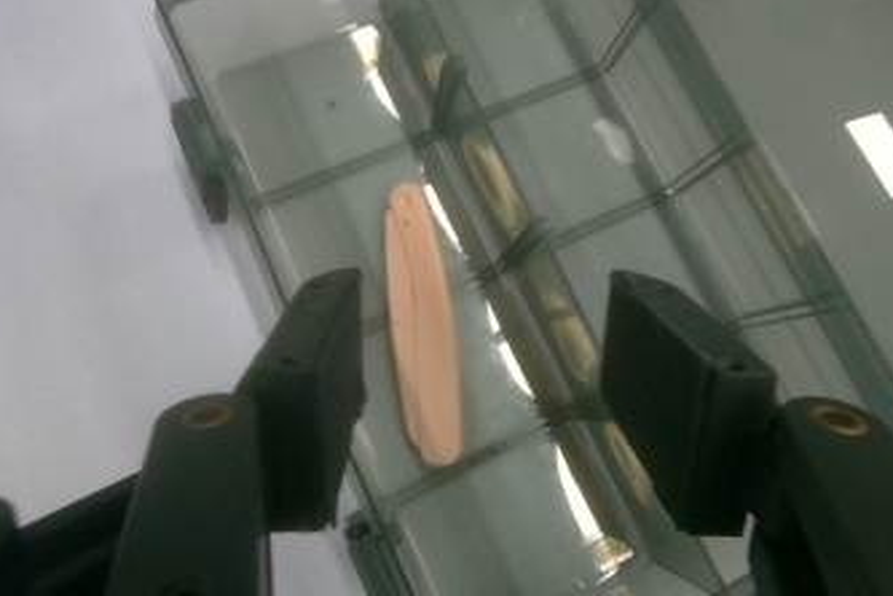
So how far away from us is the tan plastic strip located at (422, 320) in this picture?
16.6cm.
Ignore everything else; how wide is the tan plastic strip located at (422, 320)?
1.8cm.
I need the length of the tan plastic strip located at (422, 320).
8.1cm.
